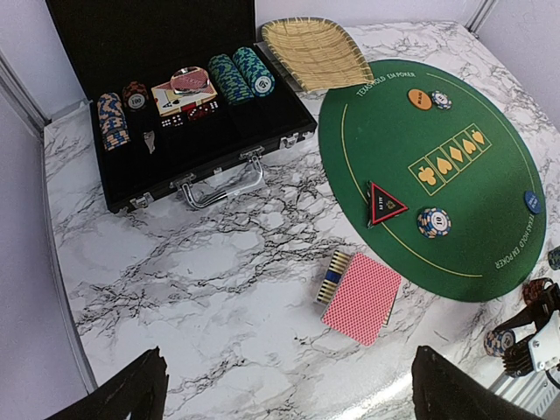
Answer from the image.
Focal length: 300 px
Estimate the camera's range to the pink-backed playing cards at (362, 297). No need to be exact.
0.31m from the camera.
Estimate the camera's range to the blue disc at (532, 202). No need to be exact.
0.42m from the camera.
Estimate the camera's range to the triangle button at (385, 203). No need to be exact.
0.38m from the camera.
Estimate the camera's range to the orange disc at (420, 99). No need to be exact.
0.48m from the camera.
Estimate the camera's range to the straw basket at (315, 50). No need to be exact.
0.50m from the camera.
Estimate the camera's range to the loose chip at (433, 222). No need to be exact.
0.37m from the camera.
